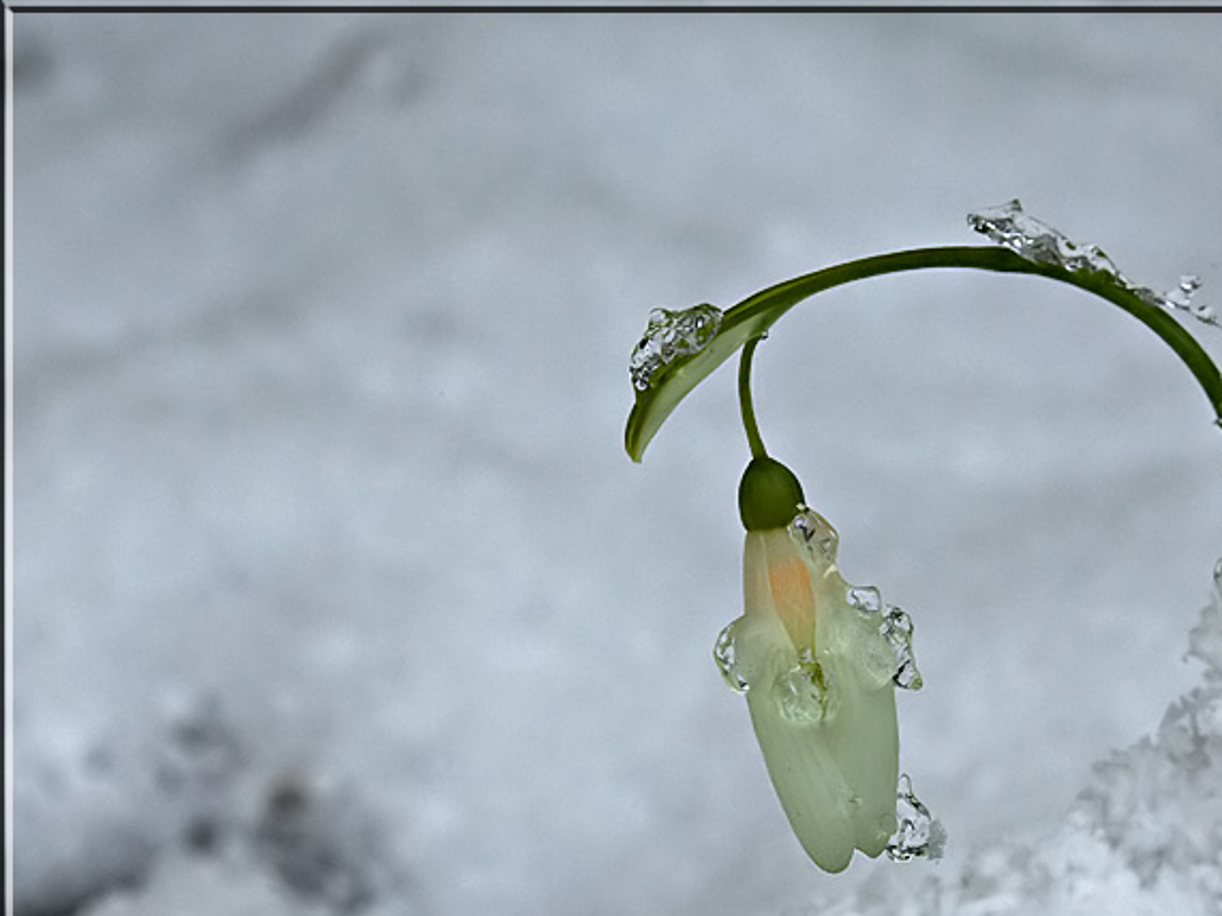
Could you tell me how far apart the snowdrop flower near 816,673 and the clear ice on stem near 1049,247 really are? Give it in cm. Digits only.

3

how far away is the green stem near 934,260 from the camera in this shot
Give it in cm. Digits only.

16

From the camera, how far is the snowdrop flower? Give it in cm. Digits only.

16

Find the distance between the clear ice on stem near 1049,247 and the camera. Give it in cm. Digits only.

16

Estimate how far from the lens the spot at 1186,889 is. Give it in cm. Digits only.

15

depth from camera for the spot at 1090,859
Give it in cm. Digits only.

16

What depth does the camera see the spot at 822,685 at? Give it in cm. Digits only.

16

